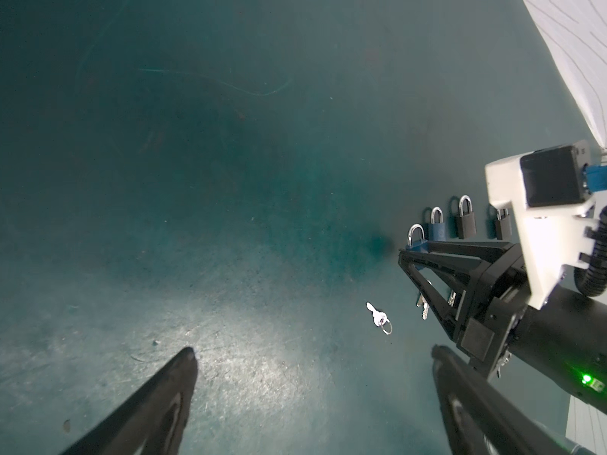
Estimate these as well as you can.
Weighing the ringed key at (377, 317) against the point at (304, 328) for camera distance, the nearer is the point at (304, 328).
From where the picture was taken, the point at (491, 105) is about 14.1 inches away.
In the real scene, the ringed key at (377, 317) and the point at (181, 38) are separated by 10.9 inches, point to point.
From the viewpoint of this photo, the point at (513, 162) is 5.9 inches away.
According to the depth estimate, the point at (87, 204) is 6.1 inches from the camera.
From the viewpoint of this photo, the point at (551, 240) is 6.1 inches away.
